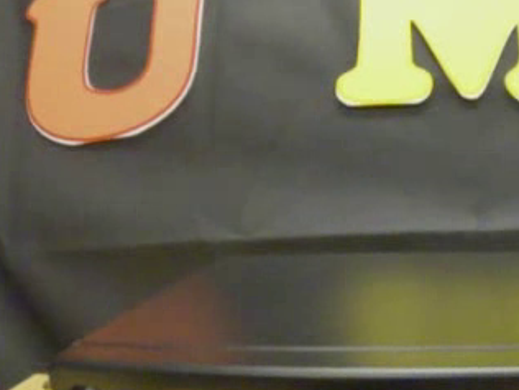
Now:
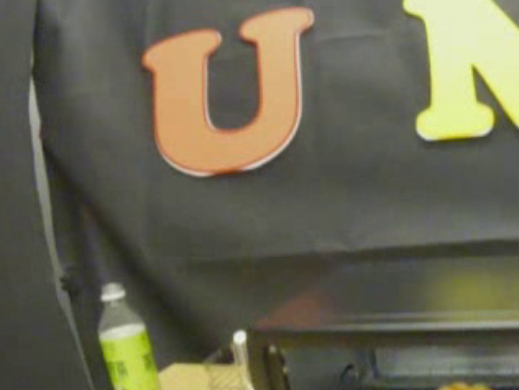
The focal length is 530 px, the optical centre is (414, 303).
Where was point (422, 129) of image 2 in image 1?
[343, 92]
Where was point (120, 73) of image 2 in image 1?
[1, 26]
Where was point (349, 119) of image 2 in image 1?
[253, 79]
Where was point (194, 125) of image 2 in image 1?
[70, 85]
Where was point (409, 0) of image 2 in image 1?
out of view
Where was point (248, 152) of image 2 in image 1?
[129, 116]
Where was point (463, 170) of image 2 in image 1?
[390, 146]
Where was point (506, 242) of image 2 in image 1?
[436, 236]
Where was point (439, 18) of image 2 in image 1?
out of view
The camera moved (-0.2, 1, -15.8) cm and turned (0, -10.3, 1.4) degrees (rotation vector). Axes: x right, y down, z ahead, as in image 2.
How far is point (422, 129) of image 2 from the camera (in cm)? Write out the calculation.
In image 1: (343, 92)
Lens distortion: too large to triangulate
Estimated depth ≈ 73.8 cm
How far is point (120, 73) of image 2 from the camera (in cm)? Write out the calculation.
In image 1: (1, 26)
Lens distortion: too large to triangulate
Estimated depth ≈ 74.0 cm
